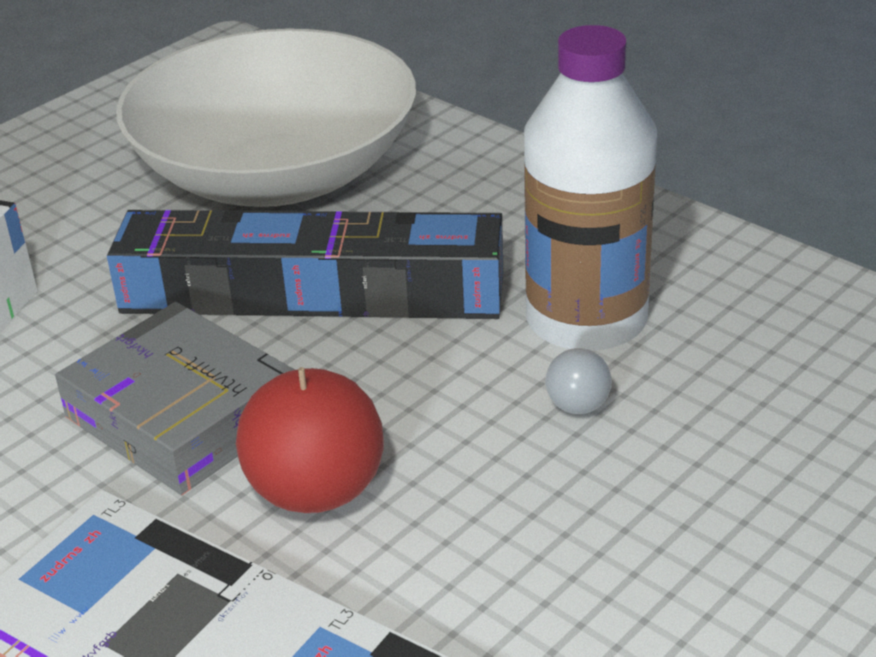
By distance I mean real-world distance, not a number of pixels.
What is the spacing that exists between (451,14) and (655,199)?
2.37 m

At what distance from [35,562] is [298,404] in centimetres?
12.6

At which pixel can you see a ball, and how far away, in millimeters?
(578, 381), 675 millimeters

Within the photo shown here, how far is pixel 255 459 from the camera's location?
2.040ft

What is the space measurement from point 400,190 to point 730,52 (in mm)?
2219

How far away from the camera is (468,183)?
86.0cm

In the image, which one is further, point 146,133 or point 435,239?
point 146,133

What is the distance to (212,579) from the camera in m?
0.61

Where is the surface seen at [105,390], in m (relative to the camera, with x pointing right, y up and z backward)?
(-0.150, -0.028, -0.680)

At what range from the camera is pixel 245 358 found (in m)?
0.69

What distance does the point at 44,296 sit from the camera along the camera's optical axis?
31.06 inches

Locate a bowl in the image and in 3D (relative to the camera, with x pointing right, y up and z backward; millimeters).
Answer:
(268, 114), at (-103, 131, -917)

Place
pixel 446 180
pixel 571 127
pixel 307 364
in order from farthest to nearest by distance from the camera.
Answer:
pixel 446 180 > pixel 307 364 > pixel 571 127

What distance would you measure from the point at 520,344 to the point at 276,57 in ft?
0.94

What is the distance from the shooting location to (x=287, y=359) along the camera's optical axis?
0.74 metres

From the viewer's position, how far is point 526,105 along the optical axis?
2811 mm

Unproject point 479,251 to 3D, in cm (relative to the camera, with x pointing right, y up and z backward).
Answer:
(2.0, 3.8, -73.8)

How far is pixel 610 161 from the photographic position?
0.67 metres

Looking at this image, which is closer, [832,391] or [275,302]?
[832,391]
